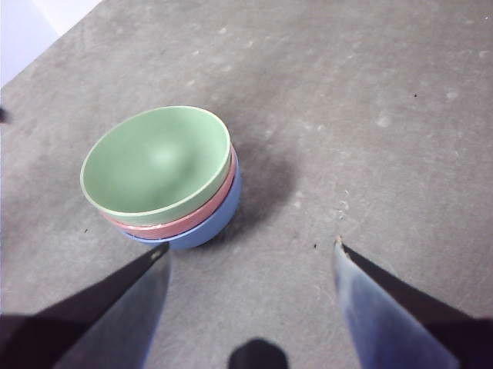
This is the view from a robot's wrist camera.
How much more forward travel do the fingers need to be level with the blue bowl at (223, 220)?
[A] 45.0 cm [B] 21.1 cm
[B] 21.1 cm
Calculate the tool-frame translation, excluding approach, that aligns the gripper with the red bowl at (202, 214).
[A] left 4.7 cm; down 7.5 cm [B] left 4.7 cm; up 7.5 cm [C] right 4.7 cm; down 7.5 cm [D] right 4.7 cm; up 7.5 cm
[A] left 4.7 cm; down 7.5 cm
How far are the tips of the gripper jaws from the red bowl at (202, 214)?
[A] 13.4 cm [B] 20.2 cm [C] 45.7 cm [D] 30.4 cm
[B] 20.2 cm
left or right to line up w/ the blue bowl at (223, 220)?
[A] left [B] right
[A] left
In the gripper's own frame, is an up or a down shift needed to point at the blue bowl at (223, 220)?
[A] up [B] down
[B] down
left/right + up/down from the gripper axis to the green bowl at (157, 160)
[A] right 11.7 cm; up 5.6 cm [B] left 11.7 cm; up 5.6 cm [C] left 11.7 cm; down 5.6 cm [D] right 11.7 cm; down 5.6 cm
[C] left 11.7 cm; down 5.6 cm
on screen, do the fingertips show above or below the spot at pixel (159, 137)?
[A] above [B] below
[B] below
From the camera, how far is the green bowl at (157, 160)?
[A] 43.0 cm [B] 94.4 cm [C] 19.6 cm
[A] 43.0 cm
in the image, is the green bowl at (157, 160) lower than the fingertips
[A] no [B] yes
[A] no
